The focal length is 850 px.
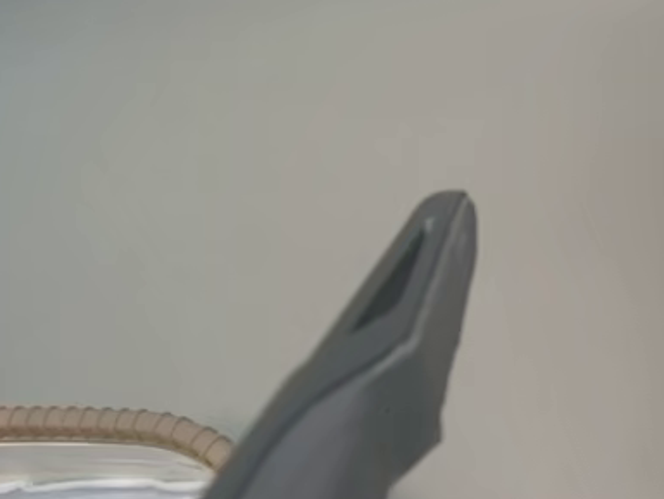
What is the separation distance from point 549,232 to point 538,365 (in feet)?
0.257

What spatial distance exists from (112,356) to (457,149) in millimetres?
221

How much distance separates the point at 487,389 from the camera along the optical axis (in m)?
0.440

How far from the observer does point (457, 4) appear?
1.898 feet

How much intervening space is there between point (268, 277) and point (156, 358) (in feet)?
0.232

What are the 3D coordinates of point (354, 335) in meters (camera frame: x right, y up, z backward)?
(0.003, -0.009, -0.091)

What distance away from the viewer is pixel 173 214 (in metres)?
0.565

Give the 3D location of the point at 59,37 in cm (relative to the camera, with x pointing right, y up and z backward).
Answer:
(-19.1, 15.6, -68.4)

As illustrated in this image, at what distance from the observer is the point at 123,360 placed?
0.526m

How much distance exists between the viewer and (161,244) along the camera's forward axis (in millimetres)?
557

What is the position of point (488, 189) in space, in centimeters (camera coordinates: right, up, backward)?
(8.9, 3.4, -49.7)

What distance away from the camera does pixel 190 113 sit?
60.5cm

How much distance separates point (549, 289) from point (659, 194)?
8.5cm

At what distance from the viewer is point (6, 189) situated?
62.3 cm

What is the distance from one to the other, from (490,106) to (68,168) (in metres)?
0.274

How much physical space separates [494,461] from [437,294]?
34.9cm

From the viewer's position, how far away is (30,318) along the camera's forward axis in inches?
22.15

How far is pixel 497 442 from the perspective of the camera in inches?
16.76
